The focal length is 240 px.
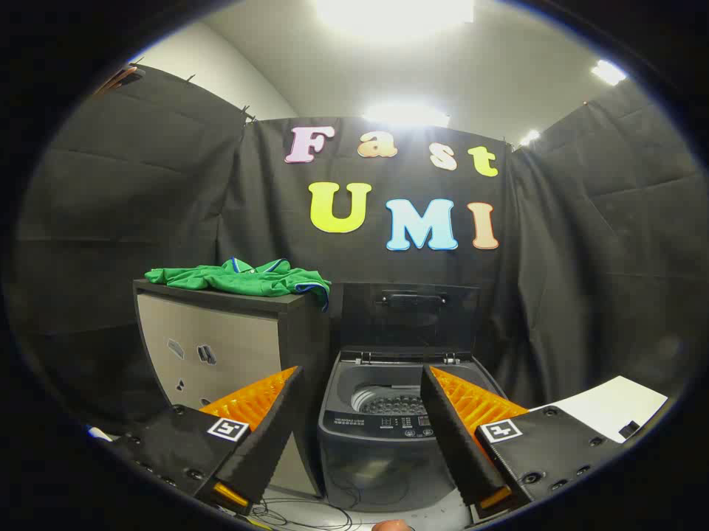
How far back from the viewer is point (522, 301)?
95.1 centimetres

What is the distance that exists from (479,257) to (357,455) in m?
1.174

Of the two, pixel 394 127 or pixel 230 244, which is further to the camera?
pixel 394 127

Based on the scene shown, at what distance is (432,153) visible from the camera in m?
1.229

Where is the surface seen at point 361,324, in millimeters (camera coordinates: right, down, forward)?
(16, 170, 586)

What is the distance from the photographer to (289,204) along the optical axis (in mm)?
1185

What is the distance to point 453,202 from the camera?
1189 millimetres

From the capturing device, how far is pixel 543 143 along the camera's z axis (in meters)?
0.877

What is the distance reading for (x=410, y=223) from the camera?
46.55 inches

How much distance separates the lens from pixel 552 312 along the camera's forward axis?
81.0 centimetres

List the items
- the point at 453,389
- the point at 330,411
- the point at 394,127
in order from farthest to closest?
1. the point at 394,127
2. the point at 330,411
3. the point at 453,389

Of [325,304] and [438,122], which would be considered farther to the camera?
[438,122]

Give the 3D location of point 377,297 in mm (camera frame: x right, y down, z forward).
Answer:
(54, 90, 583)

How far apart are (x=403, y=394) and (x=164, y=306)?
0.602 m

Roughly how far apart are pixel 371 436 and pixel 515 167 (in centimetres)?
166.6

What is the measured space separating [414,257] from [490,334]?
0.663 m

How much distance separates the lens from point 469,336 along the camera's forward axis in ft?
1.918

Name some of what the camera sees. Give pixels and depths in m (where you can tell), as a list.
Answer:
- cabinet (227, 346): 0.334 m
- green clothes (245, 277)
- washing machine (388, 428): 0.329 m
